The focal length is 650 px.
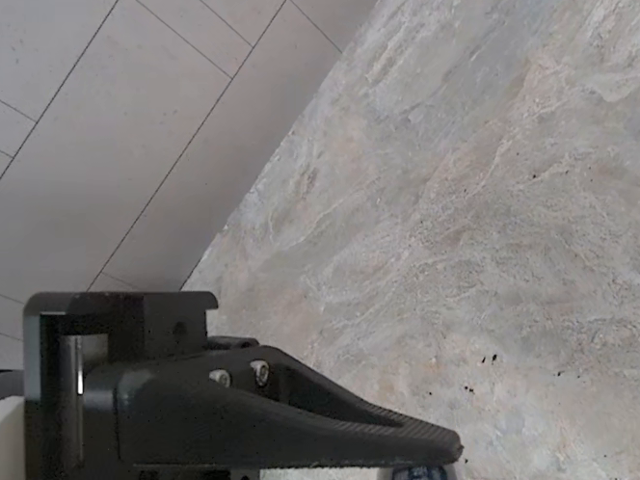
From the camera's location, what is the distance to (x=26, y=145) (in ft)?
2.207

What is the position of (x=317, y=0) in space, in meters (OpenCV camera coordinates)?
(0.007, -0.232, 0.729)

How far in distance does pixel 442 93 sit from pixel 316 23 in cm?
22.5

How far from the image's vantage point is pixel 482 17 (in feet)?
1.866

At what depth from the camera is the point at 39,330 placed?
0.168 m

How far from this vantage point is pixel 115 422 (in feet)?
0.515

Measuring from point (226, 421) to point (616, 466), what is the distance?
0.279m

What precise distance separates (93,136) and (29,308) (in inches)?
21.61

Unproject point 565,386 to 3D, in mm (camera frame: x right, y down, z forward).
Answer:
(156, 88, 382)

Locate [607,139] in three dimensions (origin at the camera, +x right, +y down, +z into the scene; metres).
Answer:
(0.204, -0.065, 0.433)

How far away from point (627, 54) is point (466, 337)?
225mm

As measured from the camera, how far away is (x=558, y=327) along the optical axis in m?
0.402

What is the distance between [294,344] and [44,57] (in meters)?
0.325

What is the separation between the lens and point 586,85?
464mm

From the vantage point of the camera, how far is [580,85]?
0.468m

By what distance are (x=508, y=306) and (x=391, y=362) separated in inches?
4.02

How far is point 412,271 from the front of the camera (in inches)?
20.06

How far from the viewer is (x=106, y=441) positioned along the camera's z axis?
15.7 centimetres
